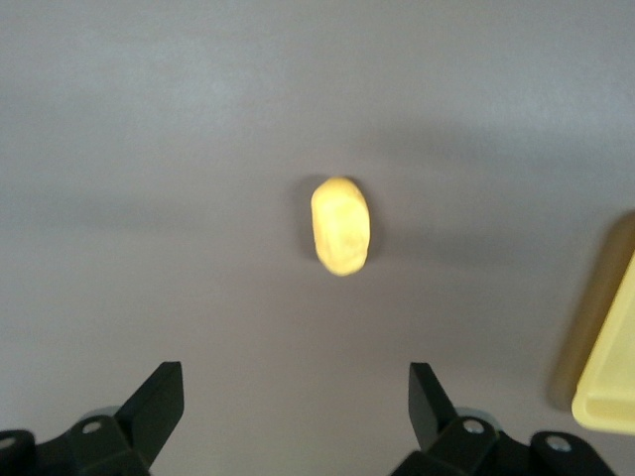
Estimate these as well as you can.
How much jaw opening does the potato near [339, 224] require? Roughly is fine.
About 53 millimeters.
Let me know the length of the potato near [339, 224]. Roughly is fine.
About 93 millimeters.
